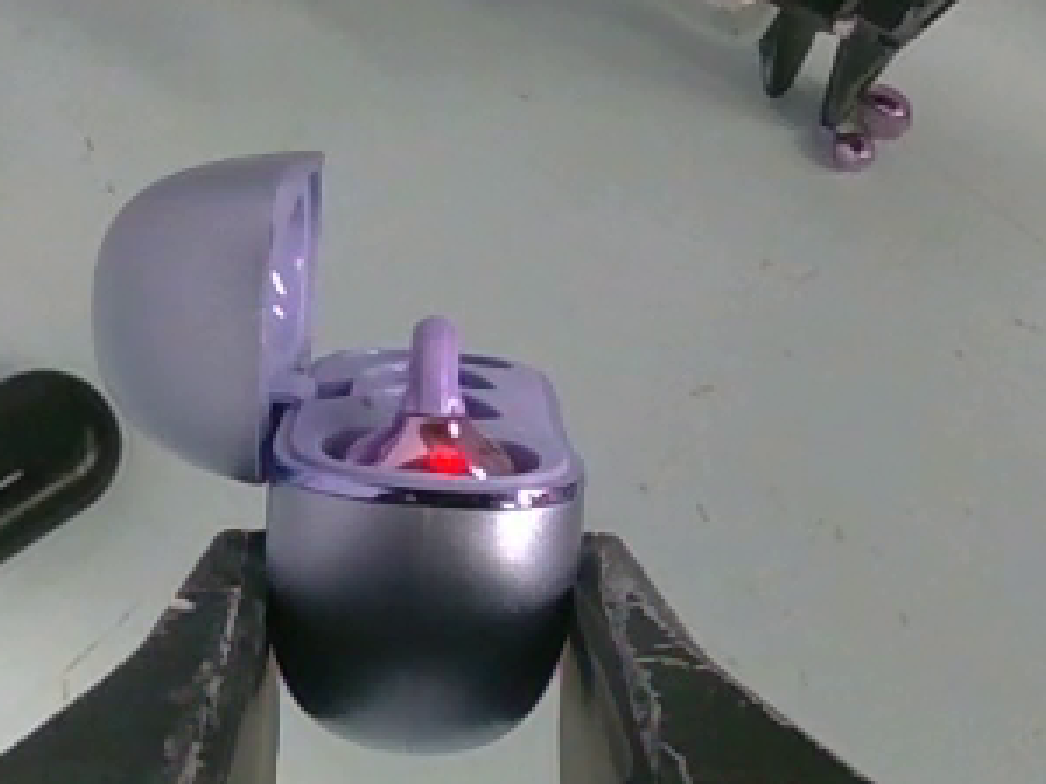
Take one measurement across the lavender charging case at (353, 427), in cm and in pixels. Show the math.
Physical size: about 5.3 cm
Endpoints: (196, 170), (526, 710)
Apparent size = sqrt((526 - 196)^2 + (710 - 170)^2) = 633 px
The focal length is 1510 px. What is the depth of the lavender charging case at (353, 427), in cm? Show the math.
Depth = focal length * physical size / apparent size = 1510 * 5.3 / 633 = 12.6 cm
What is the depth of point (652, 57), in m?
0.483
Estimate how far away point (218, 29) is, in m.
0.459
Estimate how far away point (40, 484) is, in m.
0.372
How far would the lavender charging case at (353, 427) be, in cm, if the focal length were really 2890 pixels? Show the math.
Depth = focal length * physical size / apparent size = 2890 * 5.3 / 633 = 24.2 cm
